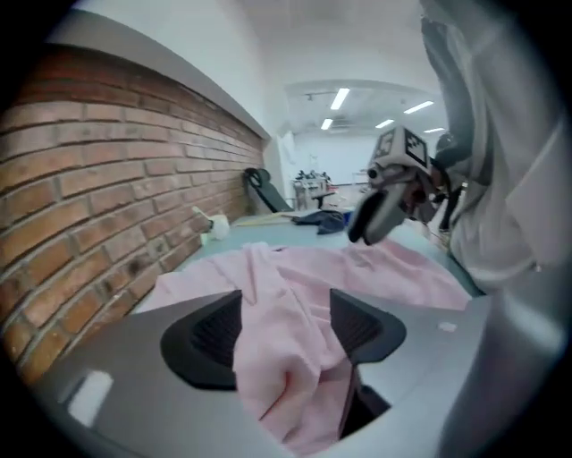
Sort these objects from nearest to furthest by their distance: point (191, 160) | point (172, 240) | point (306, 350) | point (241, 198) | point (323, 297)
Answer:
point (306, 350) → point (323, 297) → point (172, 240) → point (191, 160) → point (241, 198)

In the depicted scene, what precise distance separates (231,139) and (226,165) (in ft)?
0.70

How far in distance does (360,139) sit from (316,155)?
1.60 m

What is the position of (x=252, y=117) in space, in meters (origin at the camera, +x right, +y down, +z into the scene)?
(-0.228, -0.770, 0.791)

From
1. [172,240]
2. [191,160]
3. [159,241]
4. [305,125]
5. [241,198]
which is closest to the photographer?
[159,241]

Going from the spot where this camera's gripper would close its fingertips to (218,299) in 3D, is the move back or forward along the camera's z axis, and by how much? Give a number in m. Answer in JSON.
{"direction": "back", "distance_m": 0.038}

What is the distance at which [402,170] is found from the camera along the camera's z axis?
145 millimetres

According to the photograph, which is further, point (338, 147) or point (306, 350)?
point (338, 147)

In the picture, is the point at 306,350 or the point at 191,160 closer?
the point at 306,350

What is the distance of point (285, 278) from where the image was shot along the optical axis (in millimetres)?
266

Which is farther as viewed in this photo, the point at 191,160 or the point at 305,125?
the point at 305,125

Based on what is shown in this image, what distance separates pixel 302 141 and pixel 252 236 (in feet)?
14.76

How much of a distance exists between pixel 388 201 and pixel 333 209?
38.0 centimetres

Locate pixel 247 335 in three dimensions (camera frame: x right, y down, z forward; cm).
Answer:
(-5.4, 15.7, 16.1)

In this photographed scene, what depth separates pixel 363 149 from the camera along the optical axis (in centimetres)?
372.4

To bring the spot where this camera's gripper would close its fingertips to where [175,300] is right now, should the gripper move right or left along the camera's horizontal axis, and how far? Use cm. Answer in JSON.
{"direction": "left", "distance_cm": 24.5}

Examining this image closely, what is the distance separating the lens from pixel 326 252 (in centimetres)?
31.3

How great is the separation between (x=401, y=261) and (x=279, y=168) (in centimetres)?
155.6

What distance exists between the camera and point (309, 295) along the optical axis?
0.22 meters

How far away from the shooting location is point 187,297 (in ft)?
0.76

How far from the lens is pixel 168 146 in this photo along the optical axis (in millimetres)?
340

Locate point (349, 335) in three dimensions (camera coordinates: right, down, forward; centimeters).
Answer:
(3.9, 6.5, 6.3)

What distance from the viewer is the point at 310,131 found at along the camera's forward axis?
12.446ft

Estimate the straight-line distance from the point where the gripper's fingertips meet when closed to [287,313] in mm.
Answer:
106

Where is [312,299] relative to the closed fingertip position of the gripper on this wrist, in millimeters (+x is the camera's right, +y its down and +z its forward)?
(40, 74, 107)

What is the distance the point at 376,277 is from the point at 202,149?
77.8 centimetres

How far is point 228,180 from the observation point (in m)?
0.74
